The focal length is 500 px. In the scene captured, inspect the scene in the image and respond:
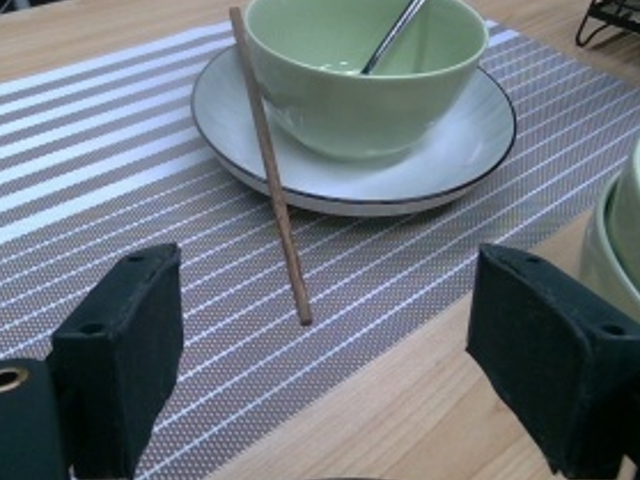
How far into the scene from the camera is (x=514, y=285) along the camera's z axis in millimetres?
88

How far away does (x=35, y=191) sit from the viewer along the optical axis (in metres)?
0.267

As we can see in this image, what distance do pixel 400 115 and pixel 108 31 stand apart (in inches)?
13.04

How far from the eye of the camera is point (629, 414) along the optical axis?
7.2 centimetres

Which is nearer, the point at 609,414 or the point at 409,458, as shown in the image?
the point at 609,414

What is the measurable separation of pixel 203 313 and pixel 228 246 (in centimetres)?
5.4

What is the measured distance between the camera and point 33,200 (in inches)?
10.28

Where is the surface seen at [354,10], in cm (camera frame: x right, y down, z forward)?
(2.4, -16.7, 37.0)

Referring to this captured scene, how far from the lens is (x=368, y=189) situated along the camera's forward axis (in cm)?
31.3

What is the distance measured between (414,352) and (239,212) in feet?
0.441

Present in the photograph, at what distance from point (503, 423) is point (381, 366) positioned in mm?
63

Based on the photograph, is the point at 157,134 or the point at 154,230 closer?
the point at 154,230

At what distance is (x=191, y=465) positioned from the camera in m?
0.184

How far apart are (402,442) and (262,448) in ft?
0.209

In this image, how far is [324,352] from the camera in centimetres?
24.6

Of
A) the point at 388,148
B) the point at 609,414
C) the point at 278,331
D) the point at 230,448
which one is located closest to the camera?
the point at 609,414

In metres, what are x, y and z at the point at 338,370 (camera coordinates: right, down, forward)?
(0.008, 0.063, 0.240)

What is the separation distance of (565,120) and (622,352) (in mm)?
387

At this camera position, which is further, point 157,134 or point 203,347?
point 157,134

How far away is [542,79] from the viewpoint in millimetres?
450

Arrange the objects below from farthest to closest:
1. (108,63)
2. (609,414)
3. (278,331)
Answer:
(108,63) > (278,331) > (609,414)

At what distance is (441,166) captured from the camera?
1.074 feet

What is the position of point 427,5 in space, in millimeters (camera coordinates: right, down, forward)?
(74, -162, 354)
